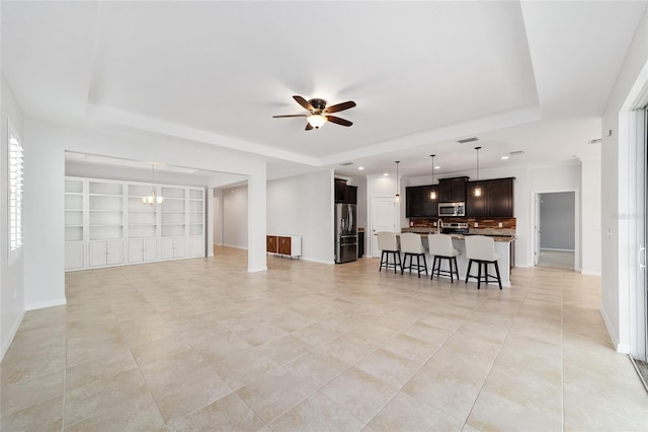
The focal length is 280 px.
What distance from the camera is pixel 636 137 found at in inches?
102

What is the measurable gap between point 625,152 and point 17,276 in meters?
6.88

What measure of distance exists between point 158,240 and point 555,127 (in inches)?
374

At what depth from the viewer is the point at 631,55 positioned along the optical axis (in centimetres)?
220

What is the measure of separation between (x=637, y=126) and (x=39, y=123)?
7.19 m

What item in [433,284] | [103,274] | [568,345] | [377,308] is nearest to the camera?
[568,345]

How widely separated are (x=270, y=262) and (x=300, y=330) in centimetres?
511

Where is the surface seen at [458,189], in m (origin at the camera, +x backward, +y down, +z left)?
(-8.13, -0.79, -3.94)

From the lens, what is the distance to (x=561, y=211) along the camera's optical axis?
1064cm

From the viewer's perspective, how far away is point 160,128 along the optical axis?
4.37m

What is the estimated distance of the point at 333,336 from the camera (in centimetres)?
300

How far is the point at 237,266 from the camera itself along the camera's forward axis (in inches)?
291

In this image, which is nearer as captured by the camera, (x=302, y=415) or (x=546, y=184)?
(x=302, y=415)

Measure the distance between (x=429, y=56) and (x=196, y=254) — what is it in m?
8.71

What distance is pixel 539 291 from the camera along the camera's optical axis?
4820mm

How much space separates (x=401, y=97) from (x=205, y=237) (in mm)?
8007

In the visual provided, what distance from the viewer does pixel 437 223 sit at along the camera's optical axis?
28.1 ft

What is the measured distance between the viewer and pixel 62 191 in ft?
13.7

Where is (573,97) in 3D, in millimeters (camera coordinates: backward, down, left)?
(-3133, -1334, -2824)

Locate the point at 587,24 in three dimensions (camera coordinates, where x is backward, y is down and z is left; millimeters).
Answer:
(-1979, -1364, -1885)

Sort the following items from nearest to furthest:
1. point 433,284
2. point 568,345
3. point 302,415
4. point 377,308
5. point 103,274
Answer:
point 302,415 < point 568,345 < point 377,308 < point 433,284 < point 103,274

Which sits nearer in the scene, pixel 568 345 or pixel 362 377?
pixel 362 377

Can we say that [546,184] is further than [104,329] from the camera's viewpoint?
Yes
